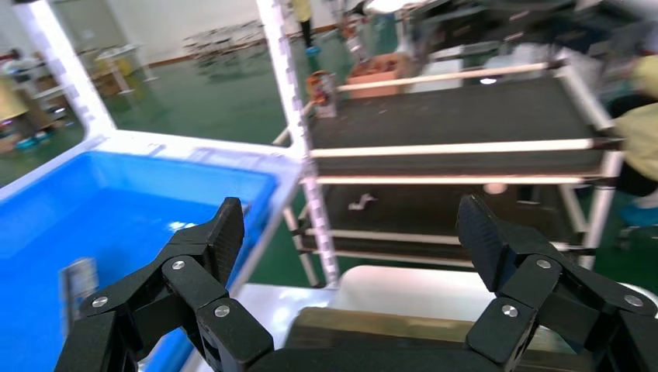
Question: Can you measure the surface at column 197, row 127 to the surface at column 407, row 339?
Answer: ~380 cm

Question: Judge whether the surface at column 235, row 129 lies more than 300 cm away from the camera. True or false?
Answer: true

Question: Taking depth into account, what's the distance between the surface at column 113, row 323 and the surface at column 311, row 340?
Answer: ~59 cm

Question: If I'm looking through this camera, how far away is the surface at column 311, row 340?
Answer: ~63 cm

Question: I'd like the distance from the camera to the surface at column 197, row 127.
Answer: ~386 cm

